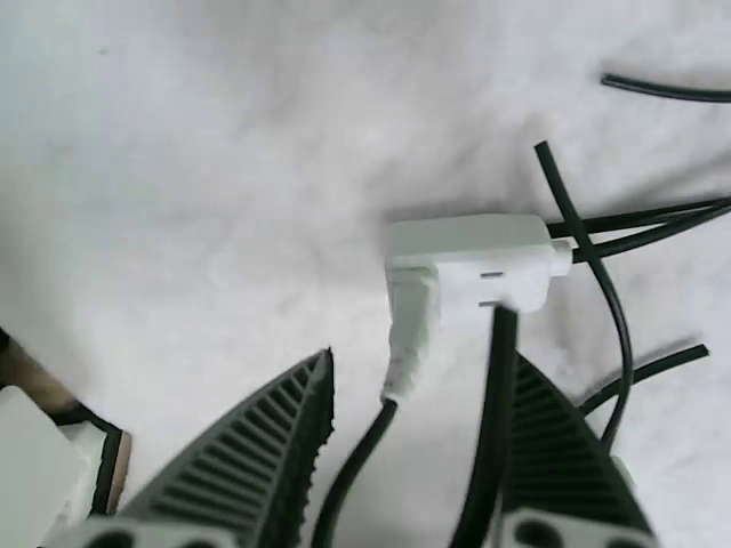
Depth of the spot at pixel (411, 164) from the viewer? 170 mm from the camera.
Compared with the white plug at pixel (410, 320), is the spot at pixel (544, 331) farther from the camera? yes
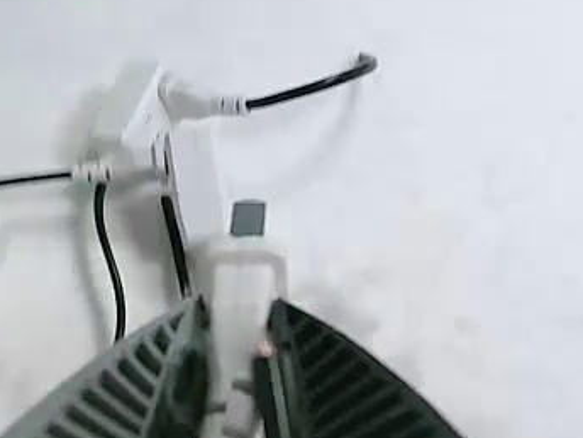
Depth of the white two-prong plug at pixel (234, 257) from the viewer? 125 mm from the camera.
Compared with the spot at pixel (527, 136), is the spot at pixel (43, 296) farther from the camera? no
